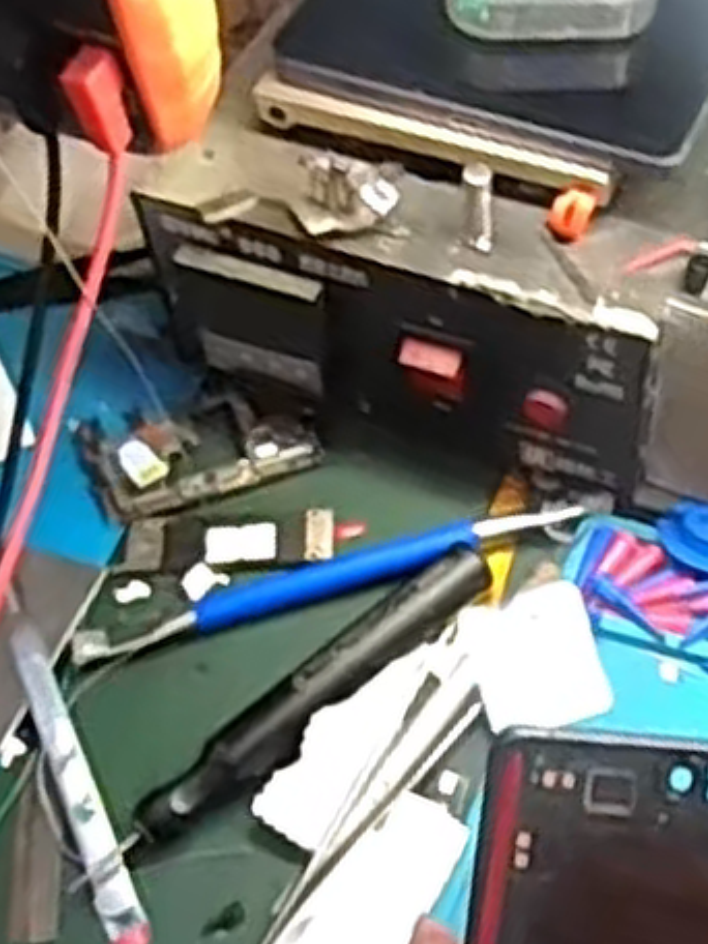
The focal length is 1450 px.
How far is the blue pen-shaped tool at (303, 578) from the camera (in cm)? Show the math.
Edge pixels: (72, 657), (585, 506)
Real size parallel to the image plane ≈ 16.5 cm
Apparent size = √((585 - 72)² + (657 - 506)²) = 535 px
Distance from the camera = focal length · real size / apparent size = 1450 · 16.5 / 535 = 44.7 cm
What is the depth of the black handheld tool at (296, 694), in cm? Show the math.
Edge pixels: (127, 851), (484, 555)
Real size parallel to the image plane ≈ 13.6 cm
Apparent size = √((484 - 127)² + (851 - 555)²) = 464 px
Distance from the camera = focal length · real size / apparent size = 1450 · 13.6 / 464 = 42.5 cm
